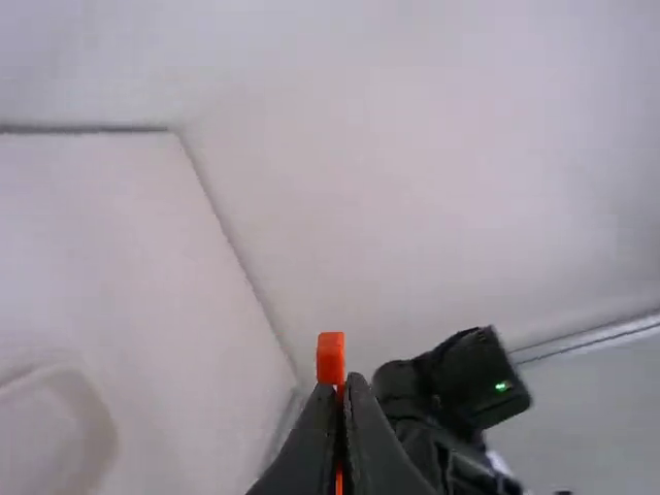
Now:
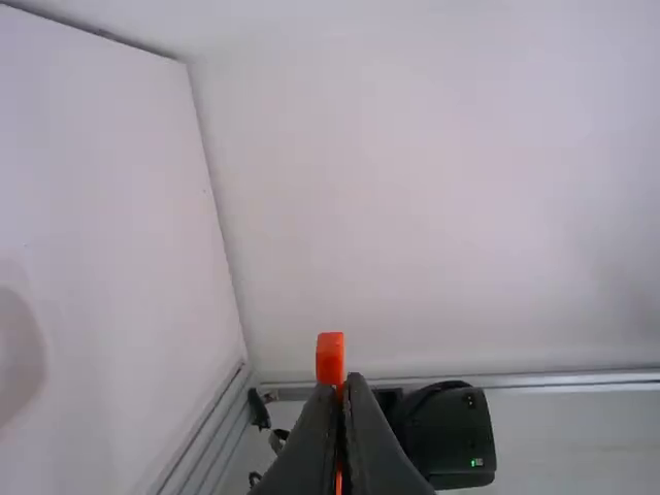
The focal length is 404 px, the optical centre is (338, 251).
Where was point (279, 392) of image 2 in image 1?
hidden
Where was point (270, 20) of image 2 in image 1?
[240, 74]
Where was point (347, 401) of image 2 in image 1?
on the gripper
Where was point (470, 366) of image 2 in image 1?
[513, 344]
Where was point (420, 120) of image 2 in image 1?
[400, 124]
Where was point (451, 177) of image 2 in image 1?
[444, 169]
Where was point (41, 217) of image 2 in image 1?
[84, 301]
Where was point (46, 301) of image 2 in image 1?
[105, 373]
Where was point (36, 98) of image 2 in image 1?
[58, 202]
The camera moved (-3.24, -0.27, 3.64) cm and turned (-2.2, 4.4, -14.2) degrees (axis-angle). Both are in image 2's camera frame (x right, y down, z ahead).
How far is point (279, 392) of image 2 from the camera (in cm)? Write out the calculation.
Match in image 1: hidden, so can't triangulate
Depth by eye ≈ 98.0 cm
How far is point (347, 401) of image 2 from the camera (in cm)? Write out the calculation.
Match in image 1: it moves with the camera, so can't triangulate
Depth by eye ≈ 7.9 cm
